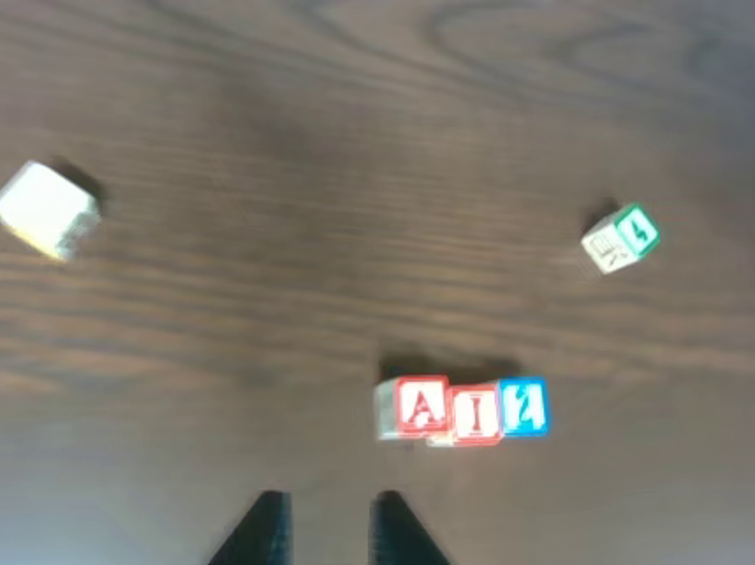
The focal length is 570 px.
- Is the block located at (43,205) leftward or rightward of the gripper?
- Left.
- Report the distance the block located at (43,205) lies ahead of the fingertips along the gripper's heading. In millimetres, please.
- About 193 mm.
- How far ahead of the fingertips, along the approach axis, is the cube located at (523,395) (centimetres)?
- About 19.5 cm.
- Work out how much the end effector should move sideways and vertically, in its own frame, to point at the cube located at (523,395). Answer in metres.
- 0.109 m to the right and 0.105 m down.
